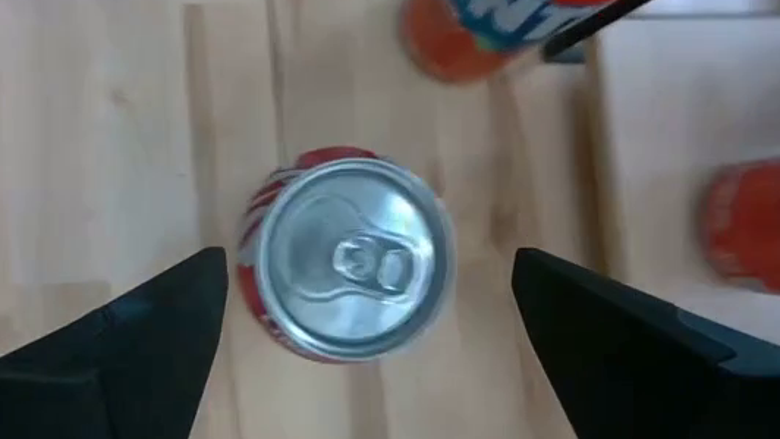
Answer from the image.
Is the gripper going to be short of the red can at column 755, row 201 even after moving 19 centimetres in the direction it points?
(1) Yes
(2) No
(2)
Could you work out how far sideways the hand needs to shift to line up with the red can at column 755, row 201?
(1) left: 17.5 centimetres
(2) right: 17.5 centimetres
(2)
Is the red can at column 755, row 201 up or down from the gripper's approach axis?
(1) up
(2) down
(2)
